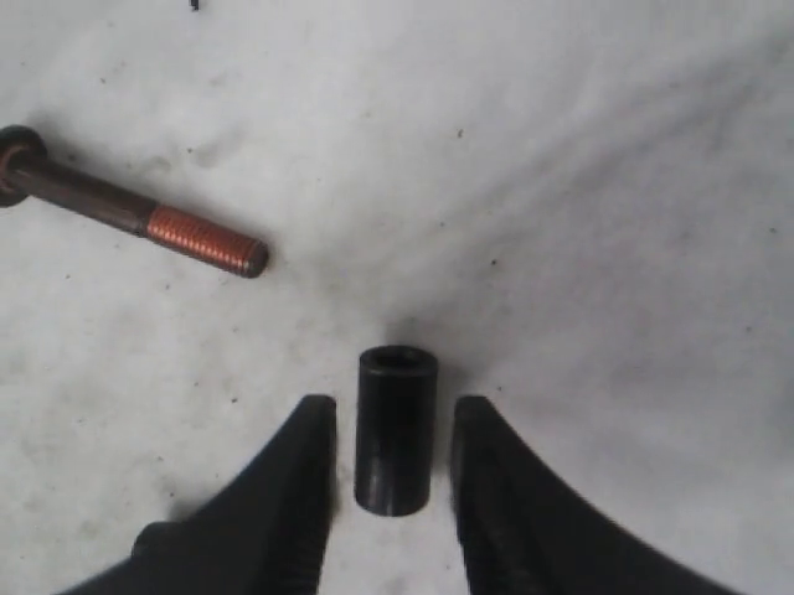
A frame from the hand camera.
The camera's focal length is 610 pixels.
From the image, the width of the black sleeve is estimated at 1.8 centimeters.
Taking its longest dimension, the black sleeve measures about 3.8 centimeters.
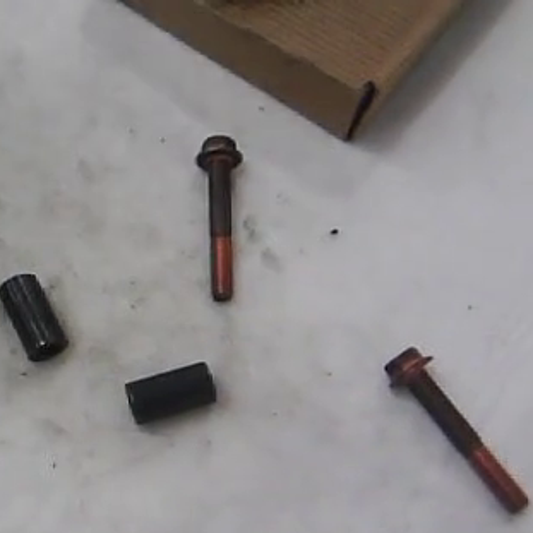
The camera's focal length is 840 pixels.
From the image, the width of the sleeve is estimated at 1.7 centimeters.
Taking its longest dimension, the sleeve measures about 3.5 centimeters.
